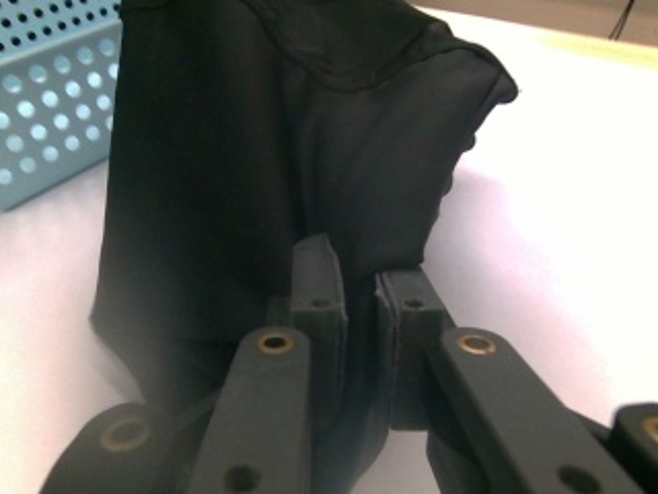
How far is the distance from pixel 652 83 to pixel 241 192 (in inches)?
13.33

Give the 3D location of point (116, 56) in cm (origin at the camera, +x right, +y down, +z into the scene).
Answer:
(-13.6, -12.1, 27.7)

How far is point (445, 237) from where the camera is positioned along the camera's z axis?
0.236 metres

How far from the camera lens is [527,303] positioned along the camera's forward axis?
0.667 ft

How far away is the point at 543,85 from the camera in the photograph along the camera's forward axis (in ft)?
1.121

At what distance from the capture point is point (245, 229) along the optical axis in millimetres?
148

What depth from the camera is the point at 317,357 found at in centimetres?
8.0

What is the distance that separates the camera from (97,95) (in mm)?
282

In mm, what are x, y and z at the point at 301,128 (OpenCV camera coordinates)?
(-9, -40, 150)

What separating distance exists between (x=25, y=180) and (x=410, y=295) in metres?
0.286

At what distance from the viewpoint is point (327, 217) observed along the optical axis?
134 millimetres

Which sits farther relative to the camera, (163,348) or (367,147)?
(163,348)

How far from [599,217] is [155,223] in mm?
219

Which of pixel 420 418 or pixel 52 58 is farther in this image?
pixel 52 58

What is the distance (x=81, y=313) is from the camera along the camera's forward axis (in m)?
0.215

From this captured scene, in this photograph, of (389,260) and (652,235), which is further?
(652,235)

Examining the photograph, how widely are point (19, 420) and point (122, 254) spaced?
85mm

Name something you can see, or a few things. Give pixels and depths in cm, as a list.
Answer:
- black cloth (284,155): 14.6 cm
